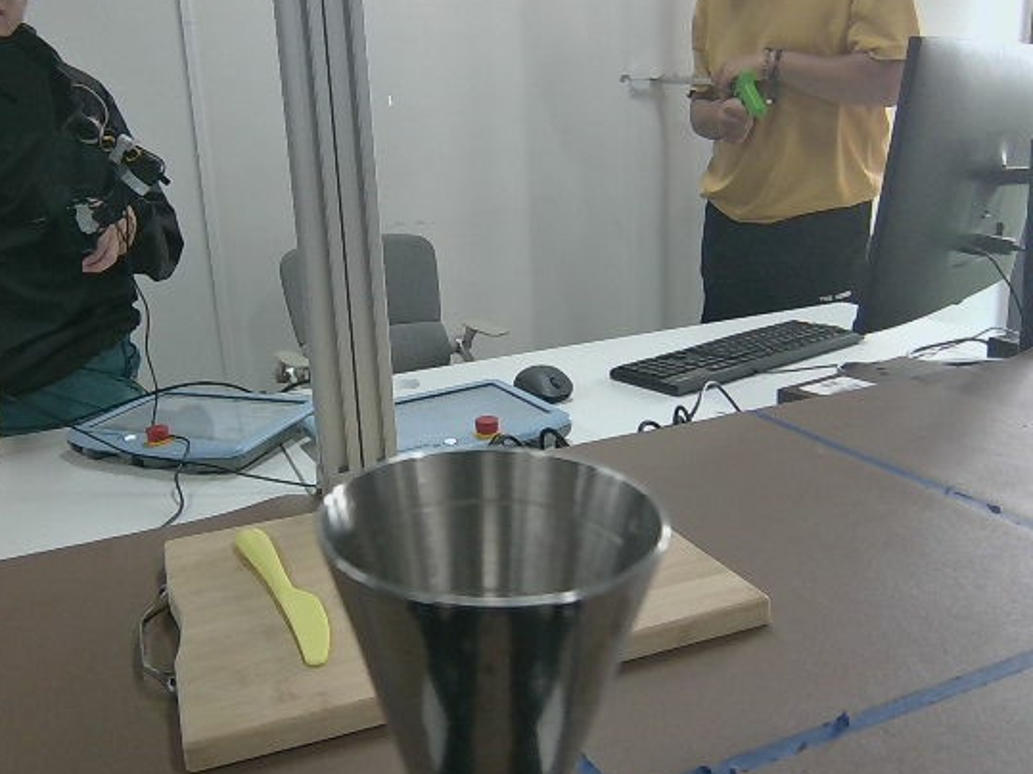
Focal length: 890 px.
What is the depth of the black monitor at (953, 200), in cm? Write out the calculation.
Real size ~ 31.0 cm
Edges: (932, 311), (985, 42)
Size in pixels = sqrt((985 - 932)**2 + (311 - 42)**2) = 274 px
Distance = focal length * real size / size in pixels = 890 * 31.0 / 274 = 100.7 cm
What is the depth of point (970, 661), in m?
0.47
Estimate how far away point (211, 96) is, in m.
2.44
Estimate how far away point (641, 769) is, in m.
0.41
